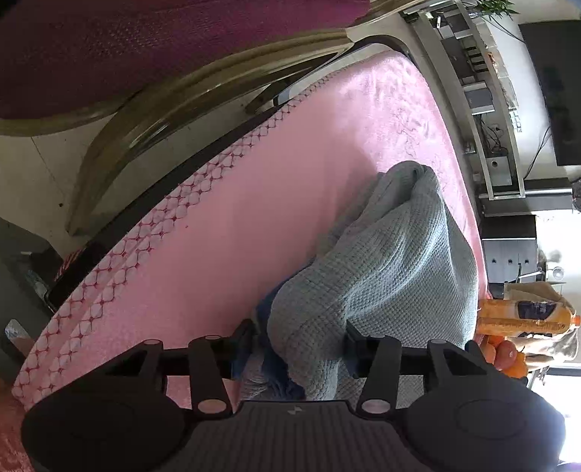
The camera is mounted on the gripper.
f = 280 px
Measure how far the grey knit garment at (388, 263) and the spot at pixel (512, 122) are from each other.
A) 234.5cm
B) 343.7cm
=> A
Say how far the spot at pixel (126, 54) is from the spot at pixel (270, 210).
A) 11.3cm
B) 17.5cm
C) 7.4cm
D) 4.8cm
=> A
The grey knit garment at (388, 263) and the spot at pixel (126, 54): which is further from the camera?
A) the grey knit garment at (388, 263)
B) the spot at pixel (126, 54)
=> A
